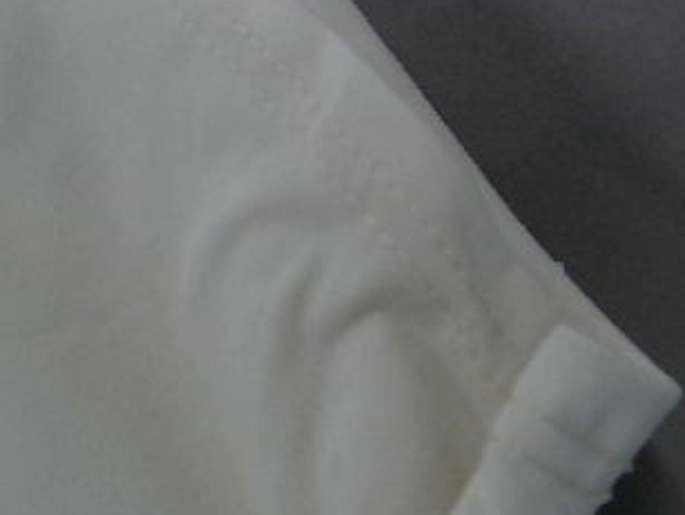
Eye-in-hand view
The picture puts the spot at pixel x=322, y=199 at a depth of 0.177 m.
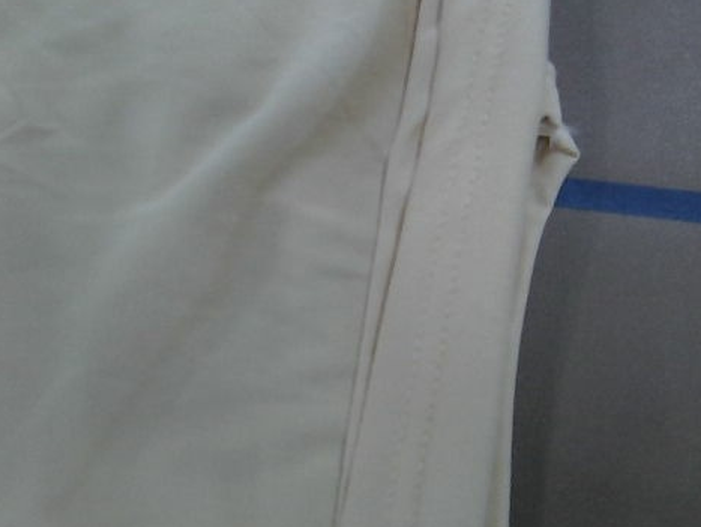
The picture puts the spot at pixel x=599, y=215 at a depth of 0.204 m.
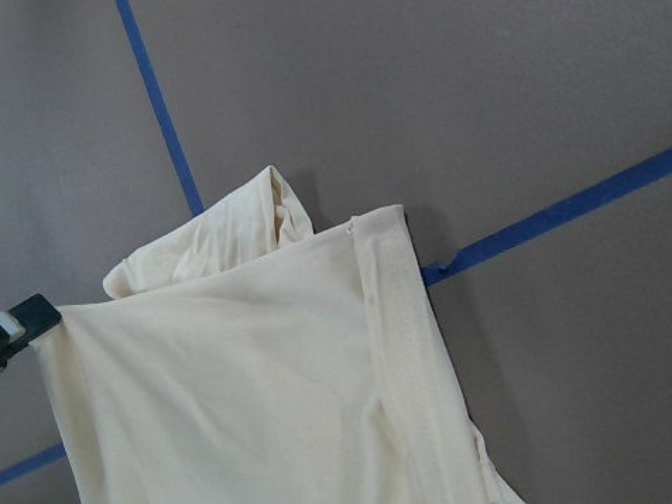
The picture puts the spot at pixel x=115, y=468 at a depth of 0.406 m.
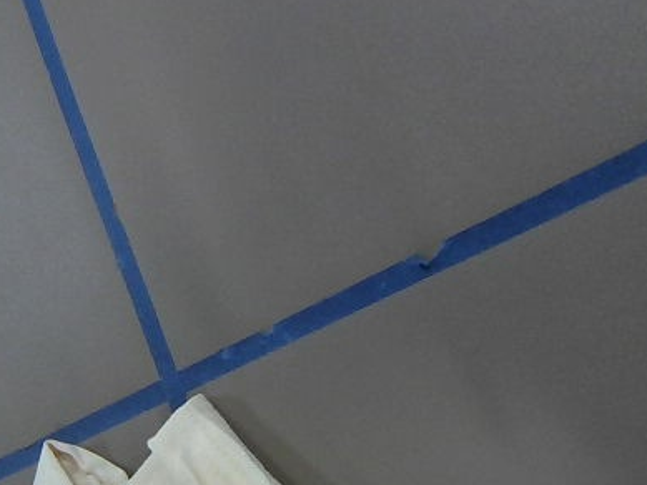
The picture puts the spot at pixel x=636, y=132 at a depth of 0.249 m.
